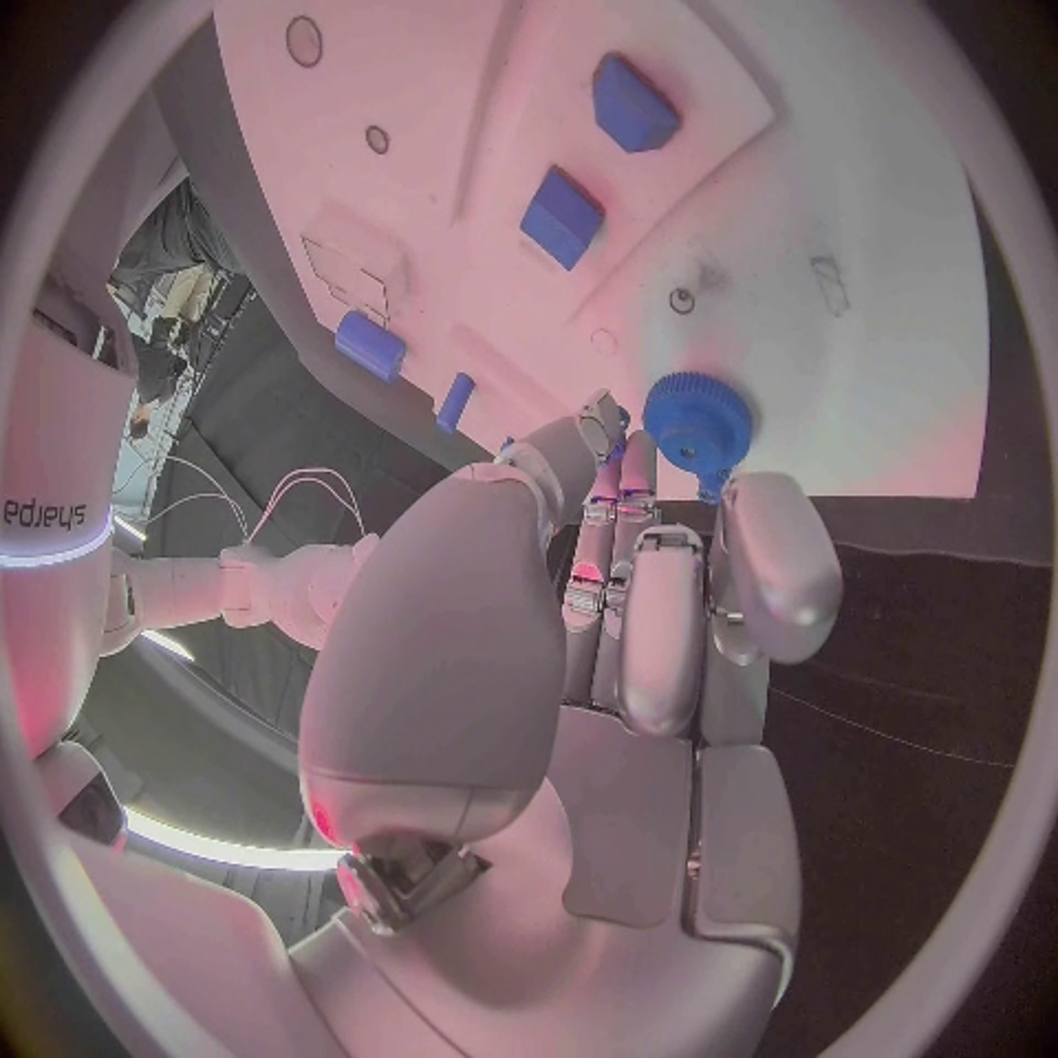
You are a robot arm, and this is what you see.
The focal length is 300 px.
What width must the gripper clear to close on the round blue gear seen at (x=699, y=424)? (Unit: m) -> 0.055 m.
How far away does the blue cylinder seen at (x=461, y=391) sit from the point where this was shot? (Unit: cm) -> 21.3 cm.
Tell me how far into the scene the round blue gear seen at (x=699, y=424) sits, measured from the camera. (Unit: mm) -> 129 mm.
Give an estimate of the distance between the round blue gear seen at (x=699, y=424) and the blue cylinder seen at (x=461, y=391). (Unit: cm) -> 16.6 cm.
